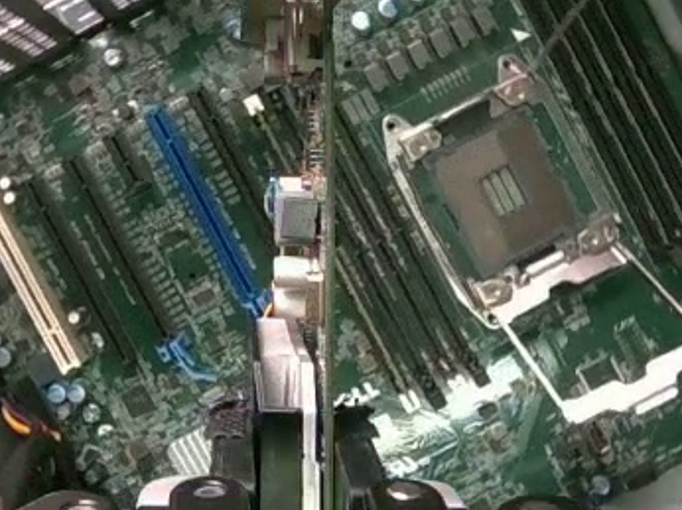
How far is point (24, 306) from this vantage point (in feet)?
1.075

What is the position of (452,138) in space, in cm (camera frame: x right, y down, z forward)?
(4.7, -5.0, 33.7)

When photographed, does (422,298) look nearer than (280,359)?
No

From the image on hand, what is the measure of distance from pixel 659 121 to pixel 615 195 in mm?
37

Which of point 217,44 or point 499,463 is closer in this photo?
point 217,44

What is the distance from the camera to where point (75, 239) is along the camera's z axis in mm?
327

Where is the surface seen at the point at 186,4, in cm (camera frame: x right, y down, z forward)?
(-6.6, -10.8, 32.4)

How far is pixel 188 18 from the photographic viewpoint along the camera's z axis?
32.4cm

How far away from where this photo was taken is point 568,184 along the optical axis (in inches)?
13.56

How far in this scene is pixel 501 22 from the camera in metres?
0.337

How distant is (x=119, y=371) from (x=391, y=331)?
120 mm

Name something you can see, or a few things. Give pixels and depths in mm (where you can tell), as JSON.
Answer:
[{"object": "gpu", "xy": [292, 316]}, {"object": "CPU socket", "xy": [505, 188], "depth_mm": 343}]

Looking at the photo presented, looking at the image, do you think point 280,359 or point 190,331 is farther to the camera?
point 190,331

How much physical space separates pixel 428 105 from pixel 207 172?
0.099 m

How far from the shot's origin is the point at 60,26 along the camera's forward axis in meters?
0.291

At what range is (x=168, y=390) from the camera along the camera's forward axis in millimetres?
337

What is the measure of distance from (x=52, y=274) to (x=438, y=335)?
170mm

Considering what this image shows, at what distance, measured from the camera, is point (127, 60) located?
32.3 centimetres
